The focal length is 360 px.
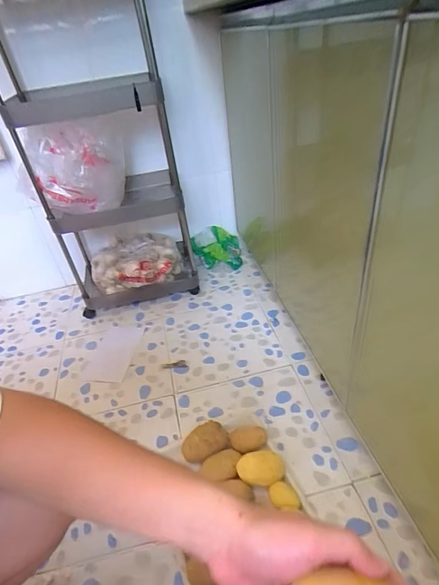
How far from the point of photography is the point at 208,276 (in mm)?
1285

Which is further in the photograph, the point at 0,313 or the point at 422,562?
the point at 0,313

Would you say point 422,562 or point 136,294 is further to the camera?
point 136,294

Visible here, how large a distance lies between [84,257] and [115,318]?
0.812 ft

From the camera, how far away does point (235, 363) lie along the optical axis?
0.931 meters

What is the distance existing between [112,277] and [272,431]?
2.132 ft

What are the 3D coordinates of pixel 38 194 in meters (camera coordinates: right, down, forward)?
(-0.460, -0.249, 0.906)

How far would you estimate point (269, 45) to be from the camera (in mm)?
707

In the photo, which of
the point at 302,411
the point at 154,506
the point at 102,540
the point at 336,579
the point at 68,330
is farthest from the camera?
the point at 68,330

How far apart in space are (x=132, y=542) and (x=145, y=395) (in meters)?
0.315

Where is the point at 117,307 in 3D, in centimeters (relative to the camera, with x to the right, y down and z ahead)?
(-33.1, 5.0, 116.2)

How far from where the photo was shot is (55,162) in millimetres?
851

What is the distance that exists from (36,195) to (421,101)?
1168mm

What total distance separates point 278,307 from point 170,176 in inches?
23.09

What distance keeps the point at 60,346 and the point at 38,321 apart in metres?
0.170

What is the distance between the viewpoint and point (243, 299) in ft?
3.788

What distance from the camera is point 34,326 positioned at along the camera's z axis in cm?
114.1

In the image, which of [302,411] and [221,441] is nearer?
[221,441]

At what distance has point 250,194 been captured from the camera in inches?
54.21

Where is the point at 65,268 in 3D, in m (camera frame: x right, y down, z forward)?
(-0.541, -0.084, 1.252)

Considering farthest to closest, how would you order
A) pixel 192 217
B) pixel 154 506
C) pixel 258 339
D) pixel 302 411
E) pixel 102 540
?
pixel 192 217
pixel 258 339
pixel 302 411
pixel 102 540
pixel 154 506

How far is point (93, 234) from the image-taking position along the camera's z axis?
1.176 m

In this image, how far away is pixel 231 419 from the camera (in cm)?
80.1
